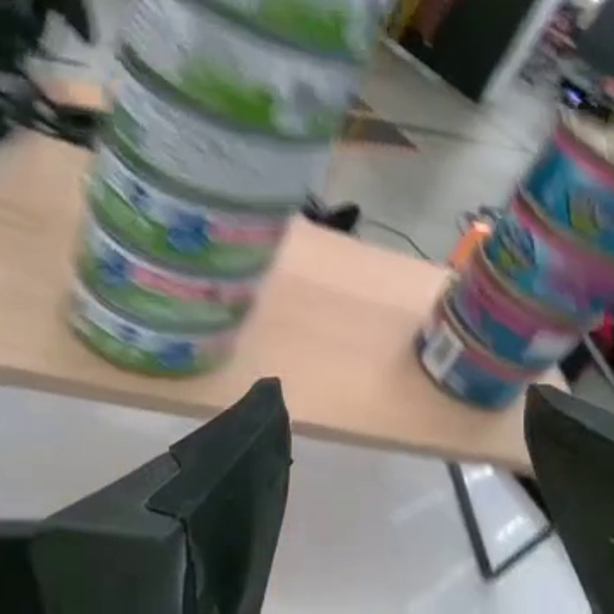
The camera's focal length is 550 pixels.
Query: What's the spacing between the jaw tips and the green-labelled tin near (179, 301) in inches? Round it.
Result: 6 inches
Query: How far away along the pointing direction is the salmon tin near (145, 350) from the gripper fingertips in inches? Round it.
Result: 5 inches
Query: Follow the gripper's pointing line: does it get within 2 inches of the salmon tin near (145, 350)? (yes/no)
Result: no
